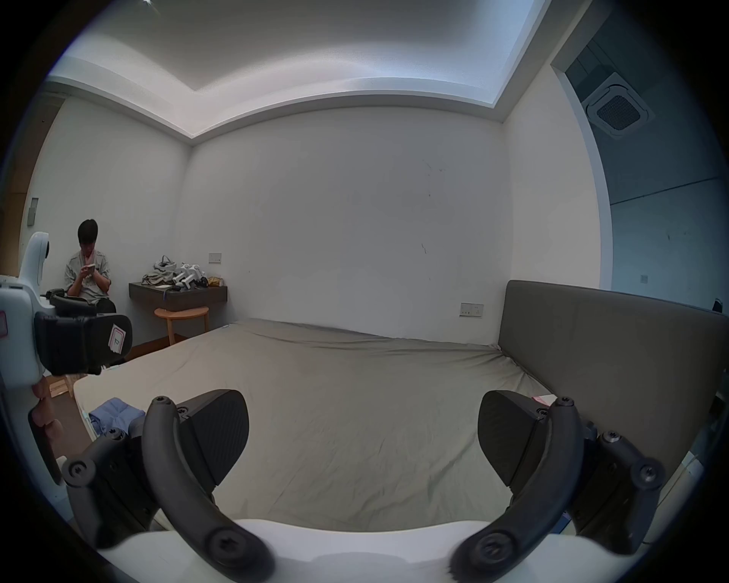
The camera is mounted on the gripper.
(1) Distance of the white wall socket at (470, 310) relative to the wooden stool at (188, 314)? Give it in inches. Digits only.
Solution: 77.4
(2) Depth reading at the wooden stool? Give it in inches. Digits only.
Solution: 44.7
